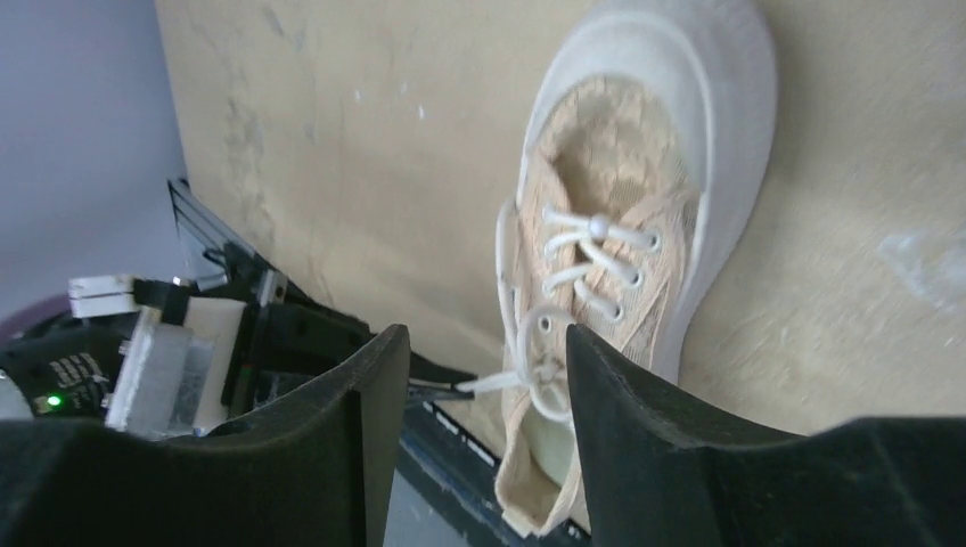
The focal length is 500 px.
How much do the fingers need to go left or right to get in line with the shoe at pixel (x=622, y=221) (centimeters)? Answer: right: 5.1 centimeters
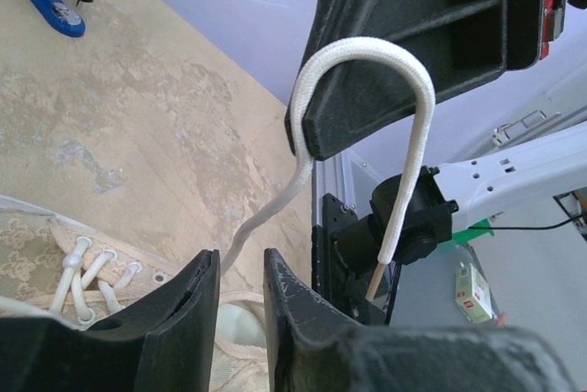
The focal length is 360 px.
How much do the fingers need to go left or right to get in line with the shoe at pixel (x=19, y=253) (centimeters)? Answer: left: 12.2 centimeters
